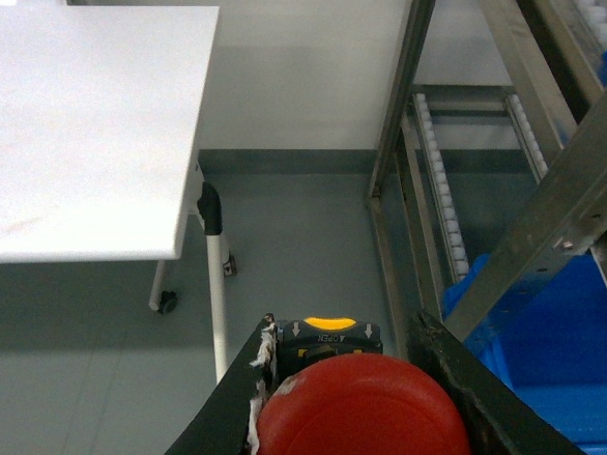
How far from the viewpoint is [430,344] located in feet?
0.279

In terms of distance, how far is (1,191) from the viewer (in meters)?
0.445

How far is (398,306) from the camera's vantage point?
111.1 cm

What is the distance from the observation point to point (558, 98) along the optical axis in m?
0.473

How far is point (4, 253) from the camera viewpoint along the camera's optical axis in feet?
1.306

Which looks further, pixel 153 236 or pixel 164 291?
pixel 164 291

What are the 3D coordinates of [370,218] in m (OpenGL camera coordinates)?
(0.218, 0.029, -1.375)

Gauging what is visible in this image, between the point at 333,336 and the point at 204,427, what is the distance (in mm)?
36

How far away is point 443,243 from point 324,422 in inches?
38.56

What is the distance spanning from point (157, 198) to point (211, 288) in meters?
0.439

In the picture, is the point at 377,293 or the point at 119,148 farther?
the point at 377,293

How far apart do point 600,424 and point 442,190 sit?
0.584 m

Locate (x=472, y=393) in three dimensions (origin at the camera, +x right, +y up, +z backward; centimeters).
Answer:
(2.8, -2.8, -7.0)

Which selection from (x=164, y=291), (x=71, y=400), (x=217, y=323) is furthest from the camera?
(x=164, y=291)

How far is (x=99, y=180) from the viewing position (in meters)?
0.456

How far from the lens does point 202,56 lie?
61.1 centimetres

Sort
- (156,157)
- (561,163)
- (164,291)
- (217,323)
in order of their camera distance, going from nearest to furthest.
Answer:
1. (561,163)
2. (156,157)
3. (217,323)
4. (164,291)

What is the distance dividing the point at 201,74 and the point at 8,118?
242 mm

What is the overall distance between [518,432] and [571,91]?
1.768 feet

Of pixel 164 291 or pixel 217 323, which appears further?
pixel 164 291

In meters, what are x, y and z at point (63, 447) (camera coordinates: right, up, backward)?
(-0.548, -0.504, -0.954)

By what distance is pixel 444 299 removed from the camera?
862 mm

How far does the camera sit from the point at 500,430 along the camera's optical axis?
0.063 m
